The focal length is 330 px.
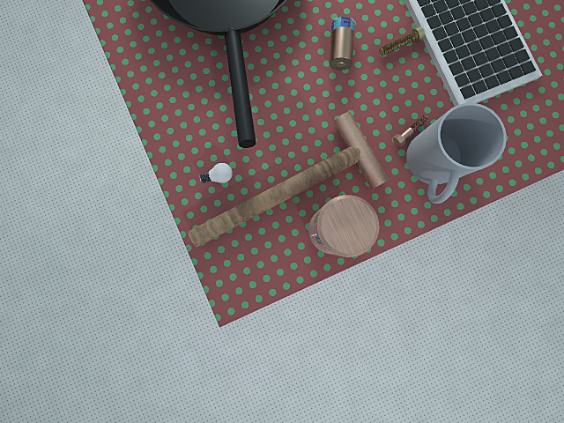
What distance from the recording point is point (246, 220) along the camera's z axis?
0.457 meters

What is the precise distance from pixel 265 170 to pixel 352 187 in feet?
0.413

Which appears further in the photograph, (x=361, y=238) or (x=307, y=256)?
(x=307, y=256)

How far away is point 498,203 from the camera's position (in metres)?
1.291

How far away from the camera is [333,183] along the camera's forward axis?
0.477m

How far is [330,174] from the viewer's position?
458 millimetres

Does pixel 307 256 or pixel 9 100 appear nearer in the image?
pixel 307 256

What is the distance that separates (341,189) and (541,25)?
0.393m

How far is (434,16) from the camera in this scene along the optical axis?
48.4cm

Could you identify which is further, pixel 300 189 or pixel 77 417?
pixel 77 417

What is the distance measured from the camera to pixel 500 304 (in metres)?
1.254

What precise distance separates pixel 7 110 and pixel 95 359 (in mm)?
1035

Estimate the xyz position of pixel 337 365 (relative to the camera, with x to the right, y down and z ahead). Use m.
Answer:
(0.204, 0.568, 1.233)

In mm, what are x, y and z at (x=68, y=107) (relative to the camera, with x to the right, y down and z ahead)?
(-852, -413, 1329)

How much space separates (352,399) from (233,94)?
1.198 metres

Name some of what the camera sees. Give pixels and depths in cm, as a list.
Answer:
- bulb (218, 174): 45.1 cm
- bolt (409, 131): 47.1 cm
- battery (342, 43): 46.3 cm

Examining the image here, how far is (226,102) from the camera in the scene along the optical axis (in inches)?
19.25

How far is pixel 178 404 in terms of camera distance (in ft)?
4.002
